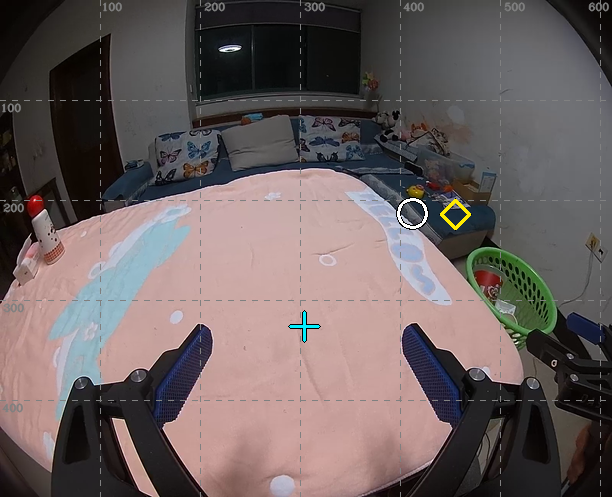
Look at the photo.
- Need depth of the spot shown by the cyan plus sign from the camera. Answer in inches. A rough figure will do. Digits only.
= 11
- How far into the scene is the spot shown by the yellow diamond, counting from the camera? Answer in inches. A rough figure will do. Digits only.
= 46
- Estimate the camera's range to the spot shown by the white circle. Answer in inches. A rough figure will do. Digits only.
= 48
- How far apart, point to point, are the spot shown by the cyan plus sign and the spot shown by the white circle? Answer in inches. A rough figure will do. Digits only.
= 46
